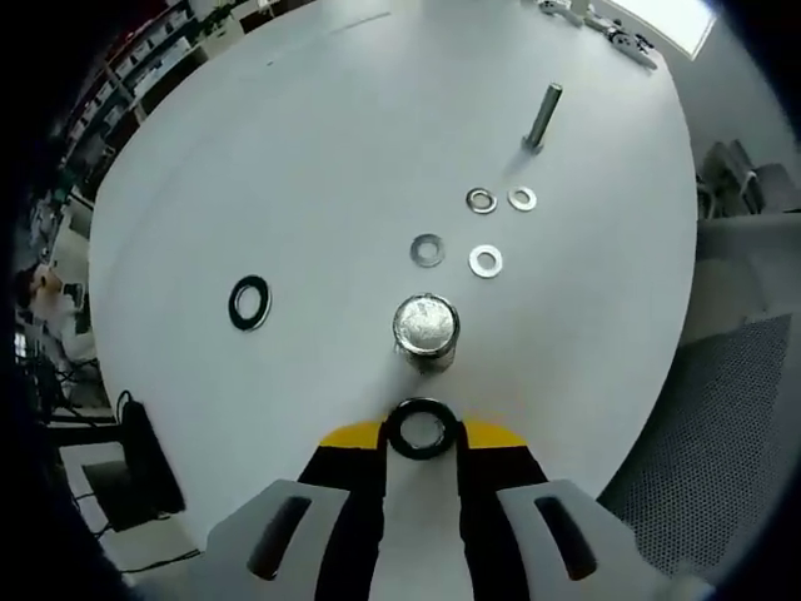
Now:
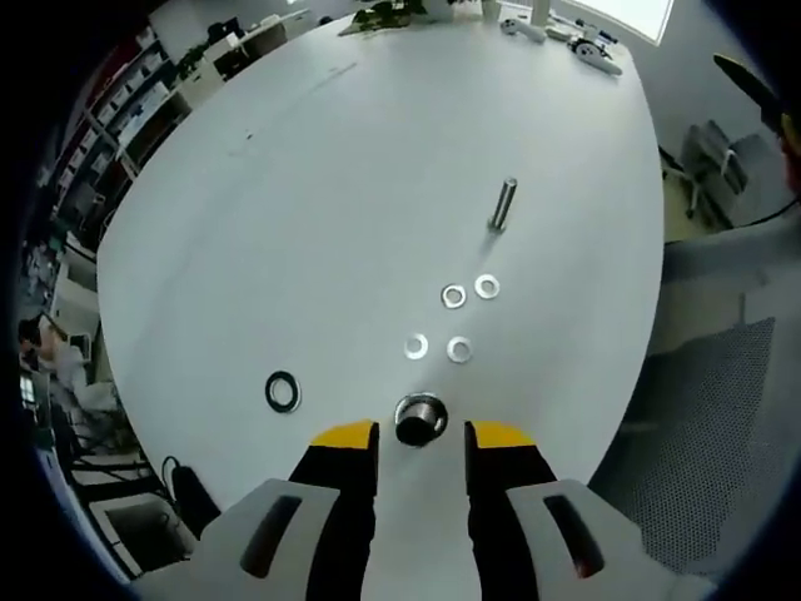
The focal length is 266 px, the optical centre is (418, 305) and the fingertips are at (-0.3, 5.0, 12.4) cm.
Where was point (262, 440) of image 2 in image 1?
[222, 366]
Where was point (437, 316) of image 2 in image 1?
[459, 219]
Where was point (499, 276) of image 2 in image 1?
[536, 189]
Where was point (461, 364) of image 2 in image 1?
[485, 280]
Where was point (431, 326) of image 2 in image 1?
[450, 229]
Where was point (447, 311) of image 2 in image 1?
[473, 215]
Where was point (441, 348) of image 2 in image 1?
[462, 257]
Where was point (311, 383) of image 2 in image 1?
[286, 291]
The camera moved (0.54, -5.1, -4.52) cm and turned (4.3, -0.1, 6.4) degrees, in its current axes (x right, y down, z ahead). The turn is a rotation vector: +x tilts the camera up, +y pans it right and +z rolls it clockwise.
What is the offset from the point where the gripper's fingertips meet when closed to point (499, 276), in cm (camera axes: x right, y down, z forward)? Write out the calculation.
Match in image 1: (536, 189)
Lens distortion: too large to triangulate
Depth ~ 20.6 cm
Right of the camera ~ 6.5 cm
Down from the camera ~ -2.3 cm
Offset = (right, down, depth) - fingertips = (6.5, -2.3, 20.6) - (-0.3, 5.0, 12.4) = (6.8, -7.3, 8.2) cm
Between the fingers? no
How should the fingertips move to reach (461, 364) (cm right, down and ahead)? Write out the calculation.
Match in image 1: (485, 280)
Lens distortion: small
With the camera's turn undone = (485, 280) rotated by (-4.3, 0.1, -6.4) degrees = (483, 293)
Shift in y = 293 - 364 = -71 px
Pixels from centre = 293 - 305 = -12 px
Depth = (focal length * move down - pixels from centre * move ahead) / shift = (266 * (-5.1) - (-12) * (-4.52)) / (-71) = (-1356.6 - 54.24) / (-71) = -1410.84 / (-71) = 19.9 cm
Right of the camera ~ 3.3 cm
Down from the camera ~ 4.6 cm
Offset = (right, down, depth) - fingertips = (3.3, 4.6, 19.9) - (-0.3, 5.0, 12.4) = (3.6, -0.4, 7.5) cm
Between the fingers? no
